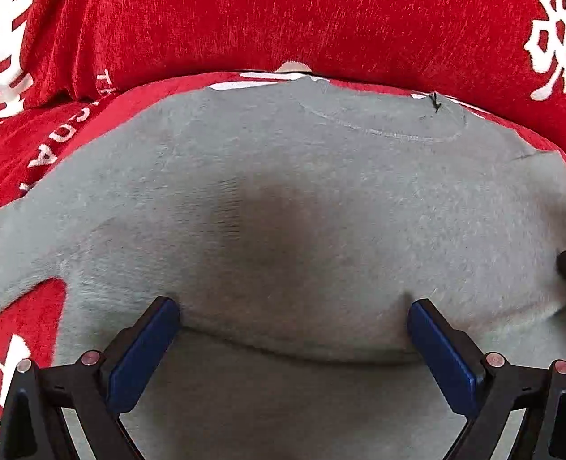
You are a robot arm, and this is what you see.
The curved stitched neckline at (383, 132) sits 193 millimetres from the camera.
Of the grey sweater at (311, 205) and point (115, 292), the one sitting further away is the grey sweater at (311, 205).
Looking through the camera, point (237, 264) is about 127 millimetres away.
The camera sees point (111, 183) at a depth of 153 millimetres.
